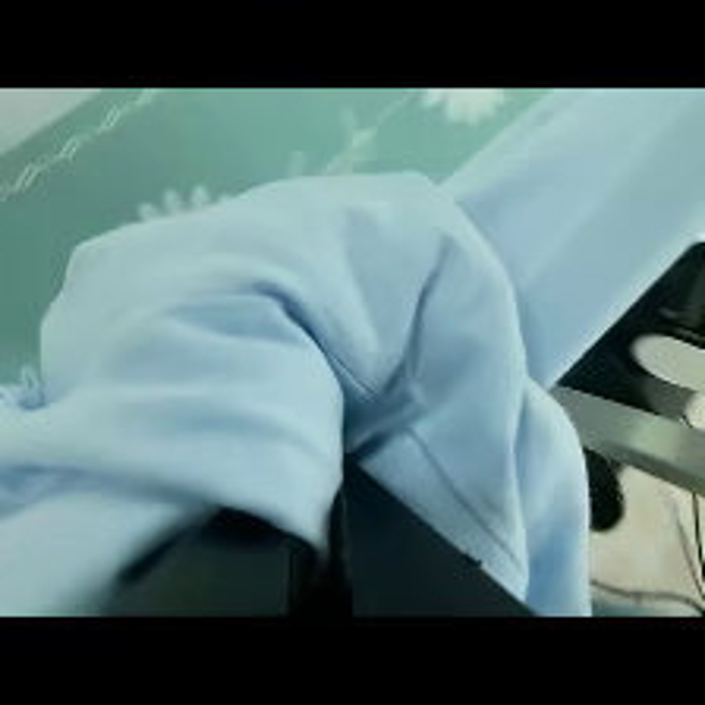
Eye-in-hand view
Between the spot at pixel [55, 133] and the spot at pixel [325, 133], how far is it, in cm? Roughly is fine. About 20 cm.
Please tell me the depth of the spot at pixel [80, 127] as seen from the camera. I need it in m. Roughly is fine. Somewhere near 0.49 m.
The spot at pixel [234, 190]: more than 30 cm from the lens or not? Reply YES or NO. YES
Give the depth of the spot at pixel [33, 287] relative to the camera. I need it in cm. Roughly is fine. Close to 45 cm.
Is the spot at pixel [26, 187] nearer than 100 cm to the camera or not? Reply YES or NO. YES
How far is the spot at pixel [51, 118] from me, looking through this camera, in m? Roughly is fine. 0.48 m, roughly.
